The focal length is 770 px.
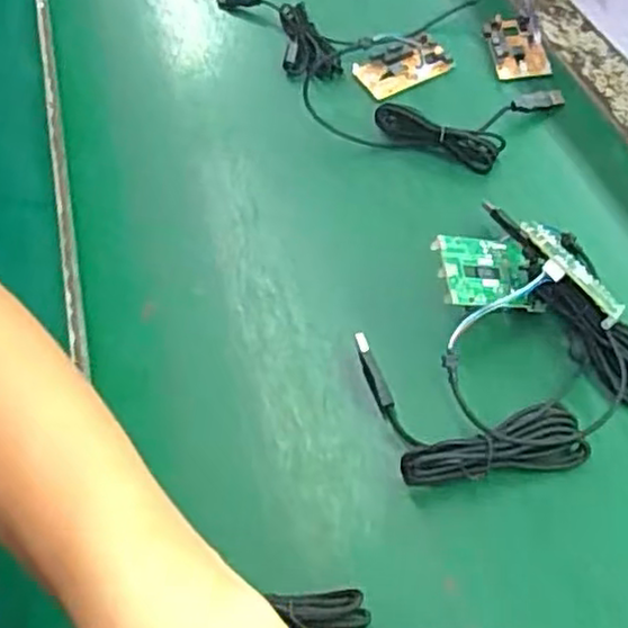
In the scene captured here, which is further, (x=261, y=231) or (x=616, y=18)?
(x=616, y=18)

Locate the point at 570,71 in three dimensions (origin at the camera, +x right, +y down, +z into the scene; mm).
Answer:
(214, -203, 601)

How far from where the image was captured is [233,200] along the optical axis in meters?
0.59

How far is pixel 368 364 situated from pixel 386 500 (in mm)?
78

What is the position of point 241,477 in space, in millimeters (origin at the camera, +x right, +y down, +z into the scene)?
(-38, 89, 452)

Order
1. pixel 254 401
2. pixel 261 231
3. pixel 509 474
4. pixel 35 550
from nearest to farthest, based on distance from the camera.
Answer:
pixel 35 550 → pixel 509 474 → pixel 254 401 → pixel 261 231

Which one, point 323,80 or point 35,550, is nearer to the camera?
point 35,550

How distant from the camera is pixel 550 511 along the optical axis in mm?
410

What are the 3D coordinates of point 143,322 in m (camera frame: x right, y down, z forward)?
(-0.108, 0.003, 0.527)

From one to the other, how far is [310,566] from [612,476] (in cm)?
16.7

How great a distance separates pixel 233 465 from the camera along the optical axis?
1.501 feet

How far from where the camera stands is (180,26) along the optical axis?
2.406 ft

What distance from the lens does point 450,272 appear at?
1.463 feet

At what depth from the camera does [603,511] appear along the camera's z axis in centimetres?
40.6

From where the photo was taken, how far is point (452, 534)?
411 millimetres

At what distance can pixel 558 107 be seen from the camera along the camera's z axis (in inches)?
22.63

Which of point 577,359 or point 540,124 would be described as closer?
point 577,359

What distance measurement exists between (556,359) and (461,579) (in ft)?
0.45

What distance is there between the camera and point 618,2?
2.149 ft

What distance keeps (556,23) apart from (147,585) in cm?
56.8

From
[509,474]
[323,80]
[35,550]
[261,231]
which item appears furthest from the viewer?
[323,80]

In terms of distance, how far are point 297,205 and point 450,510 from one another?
25.0 cm

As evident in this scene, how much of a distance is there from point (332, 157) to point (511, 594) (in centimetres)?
33.4
